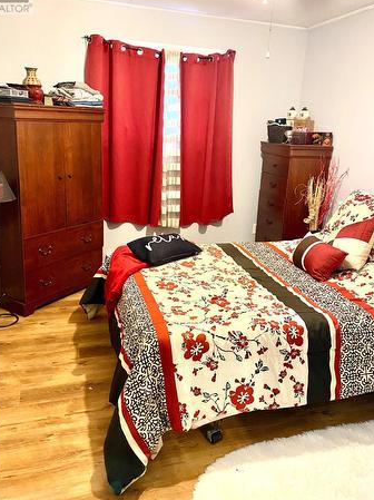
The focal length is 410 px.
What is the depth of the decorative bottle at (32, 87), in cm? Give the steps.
Edge pixels: (26, 66), (37, 103)
Actual size ≈ 27.2 cm
Apparent size = √((37 - 26)² + (103 - 66)²) = 39 px
Distance = focal length × actual size / apparent size = 410 × 27.2 / 39 = 285.9 cm
